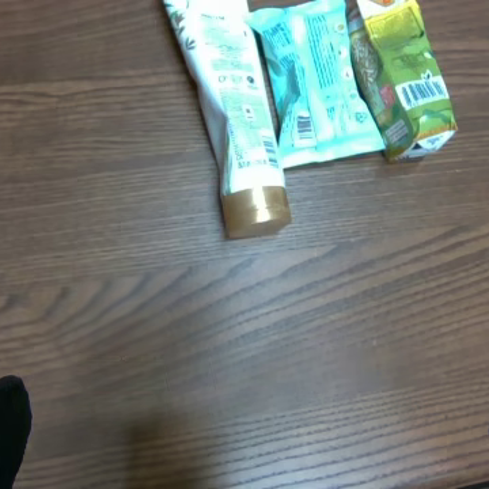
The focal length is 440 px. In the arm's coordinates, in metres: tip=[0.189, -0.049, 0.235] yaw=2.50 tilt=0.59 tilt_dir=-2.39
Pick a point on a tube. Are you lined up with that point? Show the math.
Tube: at (265, 208)
Where the gripper would land: (212, 327)
Gap right in the picture ≈ 0.032 m
Gap up in the picture ≈ 0.084 m
Picture right, in the arm's axes = (cos(yaw), sin(yaw)) = (cos(2.50), sin(2.50)) = (-0.801, 0.598)
Picture up, in the arm's axes = (-sin(yaw), cos(yaw)) = (-0.598, -0.801)
Move = gap right × picture right + gap up × picture up = 0.032 × (-0.801, 0.598) + 0.084 × (-0.598, -0.801) = (-0.076, -0.048) m
New position = tip + move = (0.189, -0.049) + (-0.076, -0.048) = (0.113, -0.097) m
Distance to move = √((-0.076)² + (-0.048)²) = 0.090 m
Lined up (within 0.02 m)? 0.090 ≥ 0.02, so no
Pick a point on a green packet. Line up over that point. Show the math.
Green packet: at (401, 80)
Where the gripper would land: (212, 327)
Gap right in the picture ≈ 0.130 m
Gap up in the picture ≈ 0.179 m
Picture right, in the arm's axes = (cos(yaw), sin(yaw)) = (cos(2.50), sin(2.50)) = (-0.801, 0.598)
Picture up, in the arm's axes = (-sin(yaw), cos(yaw)) = (-0.598, -0.801)
Move = gap right × picture right + gap up × picture up = 0.130 × (-0.801, 0.598) + 0.179 × (-0.598, -0.801) = (-0.211, -0.066) m
New position = tip + move = (0.189, -0.049) + (-0.211, -0.066) = (-0.022, -0.115) m
Distance to move = √((-0.211)² + (-0.066)²) = 0.221 m
Lined up already (within 0.02 m)? 0.221 ≥ 0.02, so no
